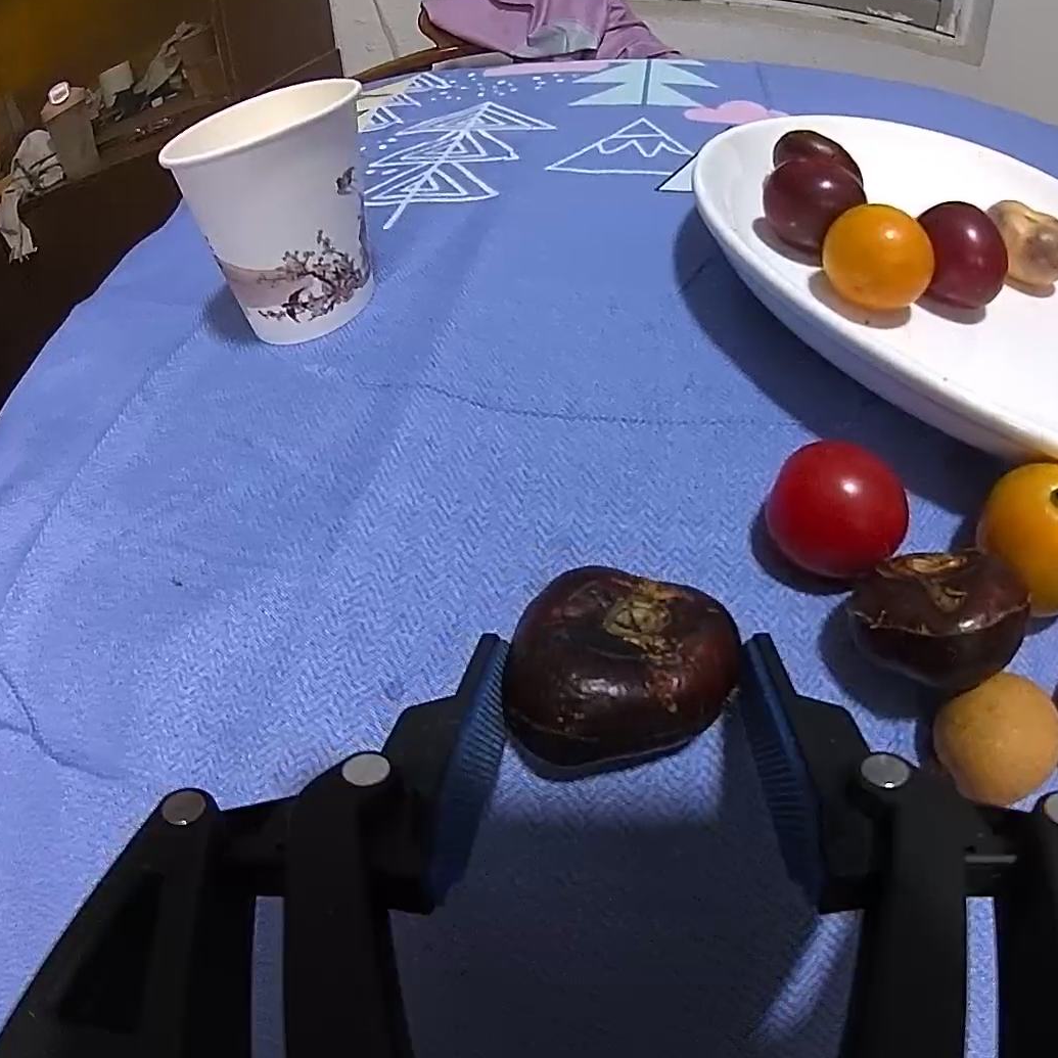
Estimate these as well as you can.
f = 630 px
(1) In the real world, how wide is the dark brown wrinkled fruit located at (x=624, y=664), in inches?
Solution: 1.6
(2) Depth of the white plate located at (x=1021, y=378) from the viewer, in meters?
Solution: 0.183
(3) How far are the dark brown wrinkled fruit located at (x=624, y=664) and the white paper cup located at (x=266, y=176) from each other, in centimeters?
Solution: 17.1
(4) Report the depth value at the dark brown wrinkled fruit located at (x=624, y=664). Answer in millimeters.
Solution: 105
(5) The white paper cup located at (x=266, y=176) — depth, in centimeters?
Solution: 15.0
